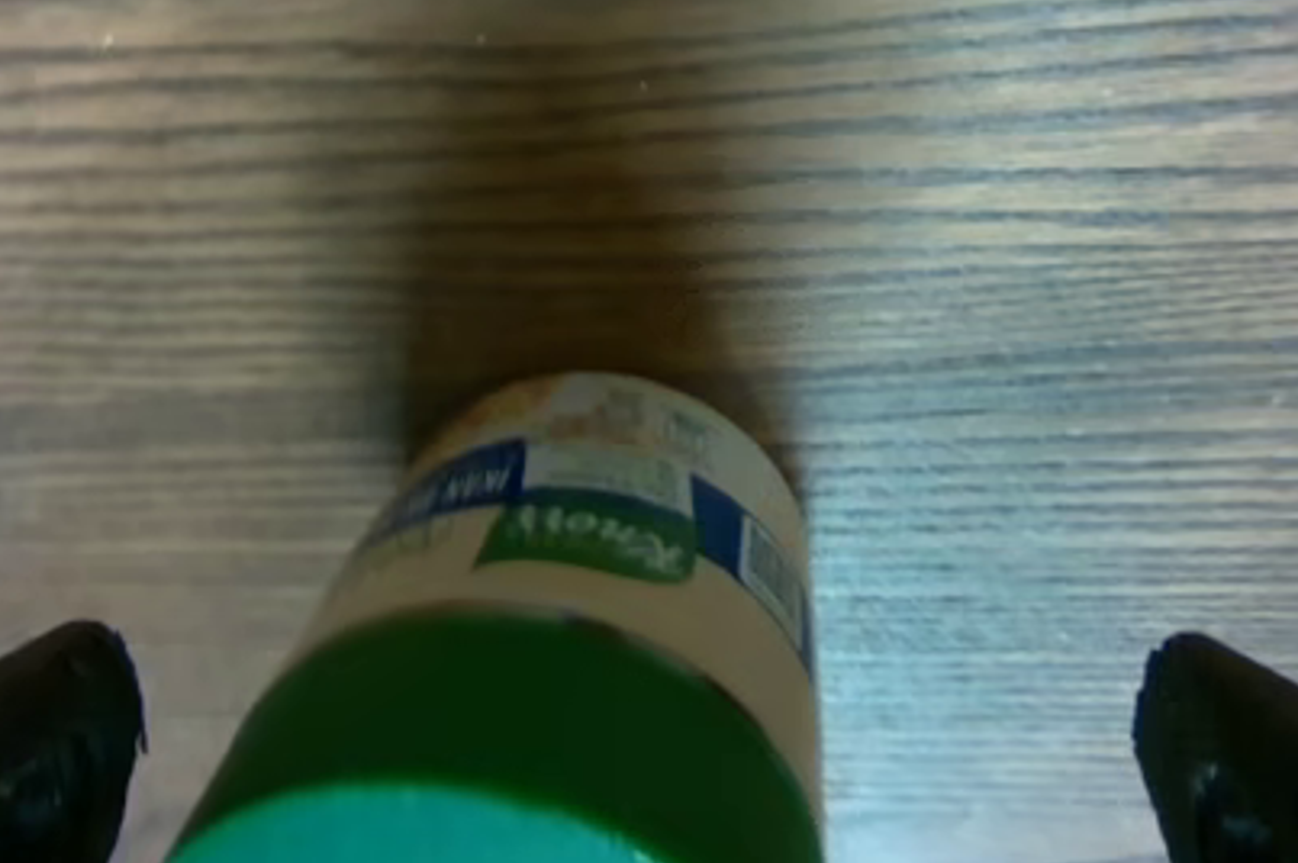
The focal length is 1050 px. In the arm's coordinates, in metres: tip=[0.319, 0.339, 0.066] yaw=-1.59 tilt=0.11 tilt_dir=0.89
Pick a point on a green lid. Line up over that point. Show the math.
Green lid: at (484, 742)
Going straight down, the gripper lands at: (642, 681)
Offset right in the picture: about -0.013 m
Offset up in the picture: about 0.000 m
Picture right, in the arm's axes = (cos(yaw), sin(yaw)) = (cos(-1.59), sin(-1.59)) = (-0.019, -1.000)
Picture up, in the arm's axes = (-sin(yaw), cos(yaw)) = (1.000, -0.019)
Move = offset right * picture right + offset up * picture up = -0.013 * (-0.019, -1.000) + 0.000 * (1.000, -0.019) = (0.000, 0.013) m
Target = tip + move = (0.319, 0.339) + (0.000, 0.013) = (0.319, 0.352) m
Length of the move = sqrt(0.000^2 + 0.013^2) = 0.013 m
Lined up before the move (within 0.02 m)? 0.013 < 0.02, so yes
